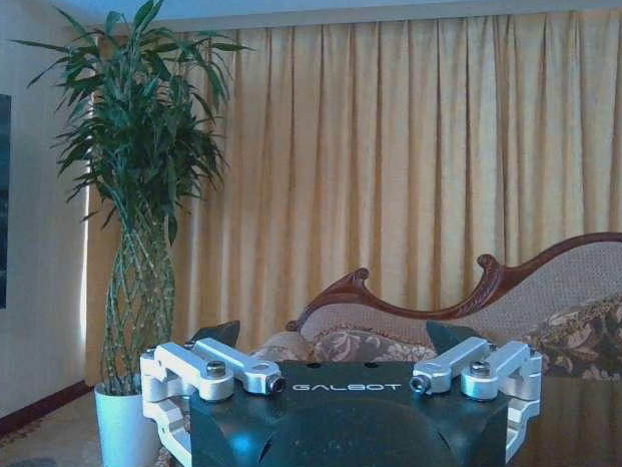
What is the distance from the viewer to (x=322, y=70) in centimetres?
239.3

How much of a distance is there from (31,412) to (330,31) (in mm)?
2784

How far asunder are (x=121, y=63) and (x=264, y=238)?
117.3cm

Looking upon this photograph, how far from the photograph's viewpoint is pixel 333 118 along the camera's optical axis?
237.5cm

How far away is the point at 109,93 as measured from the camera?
173.1cm

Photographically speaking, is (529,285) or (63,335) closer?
(529,285)

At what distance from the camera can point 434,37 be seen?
230.4cm

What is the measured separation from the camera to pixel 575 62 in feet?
7.25

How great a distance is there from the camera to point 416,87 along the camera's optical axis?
7.578 feet

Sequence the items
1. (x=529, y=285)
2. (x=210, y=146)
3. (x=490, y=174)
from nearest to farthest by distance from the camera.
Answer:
(x=529, y=285), (x=210, y=146), (x=490, y=174)

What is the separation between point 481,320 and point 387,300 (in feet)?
2.17

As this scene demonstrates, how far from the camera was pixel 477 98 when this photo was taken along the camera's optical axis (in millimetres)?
2232

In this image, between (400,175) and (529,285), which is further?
(400,175)

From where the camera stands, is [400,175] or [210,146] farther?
[400,175]

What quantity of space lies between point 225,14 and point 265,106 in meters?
0.55

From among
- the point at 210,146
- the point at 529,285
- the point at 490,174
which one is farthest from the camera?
the point at 490,174

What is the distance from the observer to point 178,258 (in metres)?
2.44

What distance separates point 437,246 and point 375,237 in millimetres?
359

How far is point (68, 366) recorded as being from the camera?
2.43m

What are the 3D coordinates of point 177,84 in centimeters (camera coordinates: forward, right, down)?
(187.8, -63.5, -71.0)

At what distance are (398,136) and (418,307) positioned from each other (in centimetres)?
100.1

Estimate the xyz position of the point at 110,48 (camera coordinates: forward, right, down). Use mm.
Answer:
(2352, -1198, -1106)

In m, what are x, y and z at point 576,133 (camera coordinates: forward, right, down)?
(2.188, 1.495, -0.562)
